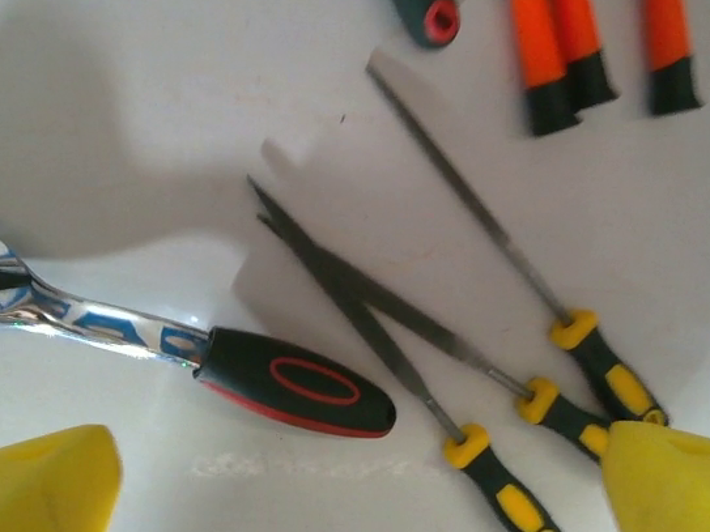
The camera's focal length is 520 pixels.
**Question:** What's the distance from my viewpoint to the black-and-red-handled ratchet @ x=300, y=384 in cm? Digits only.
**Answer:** 15.1

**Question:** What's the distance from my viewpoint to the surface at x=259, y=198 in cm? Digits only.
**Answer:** 15.7

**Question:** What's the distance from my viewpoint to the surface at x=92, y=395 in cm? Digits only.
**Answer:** 15.5

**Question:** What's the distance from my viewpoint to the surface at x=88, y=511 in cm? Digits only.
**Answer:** 8.6

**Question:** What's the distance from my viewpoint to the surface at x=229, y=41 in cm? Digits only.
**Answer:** 14.8

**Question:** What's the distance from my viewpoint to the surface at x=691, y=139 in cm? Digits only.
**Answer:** 19.2

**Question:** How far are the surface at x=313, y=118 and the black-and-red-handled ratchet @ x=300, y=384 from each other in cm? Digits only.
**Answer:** 8.1

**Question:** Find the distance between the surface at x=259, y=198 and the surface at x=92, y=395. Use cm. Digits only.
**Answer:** 7.9

